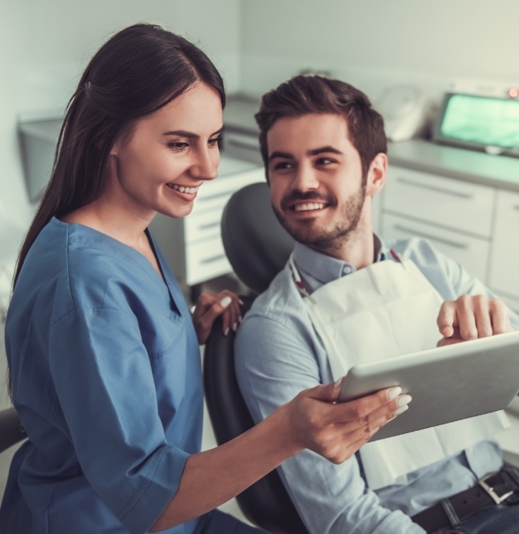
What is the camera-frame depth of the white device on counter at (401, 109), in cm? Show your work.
Edges: (400, 84), (400, 141)
Real size parallel to the image plane ≈ 26.7 cm
Size in the image = 141 - 84 = 57 px
Focal length ≈ 720 px
Distance from the camera = focal length × real size / size in the image = 720 × 26.7 / 57 = 337.3 cm
